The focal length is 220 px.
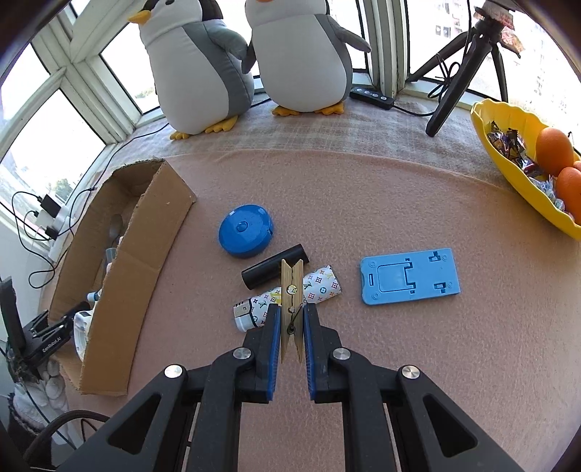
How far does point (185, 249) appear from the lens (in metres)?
0.216

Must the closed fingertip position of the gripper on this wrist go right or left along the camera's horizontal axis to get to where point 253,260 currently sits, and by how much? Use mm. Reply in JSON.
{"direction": "left", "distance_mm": 34}

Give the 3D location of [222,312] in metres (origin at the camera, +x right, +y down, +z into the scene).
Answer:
(-0.058, 0.050, 0.177)

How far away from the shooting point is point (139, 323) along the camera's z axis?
0.184 meters

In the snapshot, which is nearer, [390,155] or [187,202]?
[390,155]

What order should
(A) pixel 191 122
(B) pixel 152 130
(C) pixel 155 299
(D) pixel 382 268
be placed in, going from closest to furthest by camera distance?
(D) pixel 382 268
(C) pixel 155 299
(A) pixel 191 122
(B) pixel 152 130

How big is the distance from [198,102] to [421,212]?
33.7 centimetres

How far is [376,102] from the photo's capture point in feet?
0.824

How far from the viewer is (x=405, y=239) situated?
6.51 inches

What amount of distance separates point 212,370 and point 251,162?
236 mm

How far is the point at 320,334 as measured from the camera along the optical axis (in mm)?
90

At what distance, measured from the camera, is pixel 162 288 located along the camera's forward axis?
0.664 ft

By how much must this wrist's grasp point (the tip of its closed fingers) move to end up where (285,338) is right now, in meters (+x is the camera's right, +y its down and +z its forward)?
(-0.005, 0.010, -0.013)

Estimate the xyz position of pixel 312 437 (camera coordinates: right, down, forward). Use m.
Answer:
(0.015, 0.131, 0.119)

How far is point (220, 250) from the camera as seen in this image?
0.668 ft

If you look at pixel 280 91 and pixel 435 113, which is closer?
pixel 435 113

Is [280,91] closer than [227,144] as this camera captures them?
Yes

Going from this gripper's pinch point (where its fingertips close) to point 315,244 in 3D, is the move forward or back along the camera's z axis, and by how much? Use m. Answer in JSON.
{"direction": "forward", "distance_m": 0.054}

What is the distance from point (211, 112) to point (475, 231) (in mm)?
375

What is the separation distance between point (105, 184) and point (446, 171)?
17.63 inches

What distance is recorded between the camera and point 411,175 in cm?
19.0

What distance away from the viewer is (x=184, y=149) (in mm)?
316

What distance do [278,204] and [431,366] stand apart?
0.191 meters

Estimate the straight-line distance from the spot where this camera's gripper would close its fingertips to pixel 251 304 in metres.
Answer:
0.046

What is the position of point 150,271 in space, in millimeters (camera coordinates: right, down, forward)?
(-142, 19, 194)

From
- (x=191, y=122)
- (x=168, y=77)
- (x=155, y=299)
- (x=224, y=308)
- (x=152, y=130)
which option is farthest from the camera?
(x=152, y=130)

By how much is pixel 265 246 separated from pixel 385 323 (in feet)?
0.376
